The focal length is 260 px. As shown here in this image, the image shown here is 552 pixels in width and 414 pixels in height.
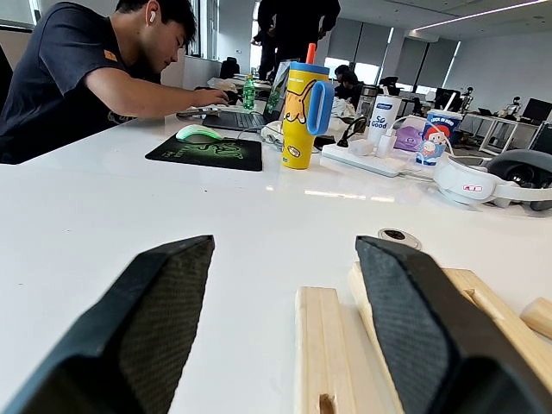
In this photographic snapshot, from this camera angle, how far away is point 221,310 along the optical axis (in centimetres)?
22.2

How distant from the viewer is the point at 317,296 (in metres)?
0.225

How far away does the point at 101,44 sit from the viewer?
2.249 ft

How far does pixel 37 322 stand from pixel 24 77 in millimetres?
870

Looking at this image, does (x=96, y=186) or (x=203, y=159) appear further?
(x=203, y=159)

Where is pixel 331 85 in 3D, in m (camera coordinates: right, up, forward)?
(0.097, 0.272, 0.508)

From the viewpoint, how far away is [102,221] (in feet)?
1.031

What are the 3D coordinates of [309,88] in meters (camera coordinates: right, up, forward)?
(0.055, 0.276, 0.524)

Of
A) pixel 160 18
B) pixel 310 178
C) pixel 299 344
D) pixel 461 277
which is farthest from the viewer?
pixel 160 18

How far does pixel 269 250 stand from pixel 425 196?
16.52 inches

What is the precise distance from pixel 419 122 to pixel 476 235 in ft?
2.216

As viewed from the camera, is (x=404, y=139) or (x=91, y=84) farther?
(x=404, y=139)

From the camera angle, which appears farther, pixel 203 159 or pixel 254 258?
pixel 203 159

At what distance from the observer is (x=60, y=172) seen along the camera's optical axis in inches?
16.45

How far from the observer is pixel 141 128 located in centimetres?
76.4

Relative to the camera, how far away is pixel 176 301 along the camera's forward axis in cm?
7.1

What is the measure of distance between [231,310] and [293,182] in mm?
353

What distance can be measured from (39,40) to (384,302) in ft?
3.331

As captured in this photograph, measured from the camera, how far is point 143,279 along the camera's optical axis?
0.064 metres

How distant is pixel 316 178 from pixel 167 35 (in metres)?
0.716

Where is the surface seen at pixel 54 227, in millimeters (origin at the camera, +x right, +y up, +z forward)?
(-253, -1, 292)

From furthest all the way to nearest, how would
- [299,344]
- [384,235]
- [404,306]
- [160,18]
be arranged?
[160,18], [384,235], [299,344], [404,306]

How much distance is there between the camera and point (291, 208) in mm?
418
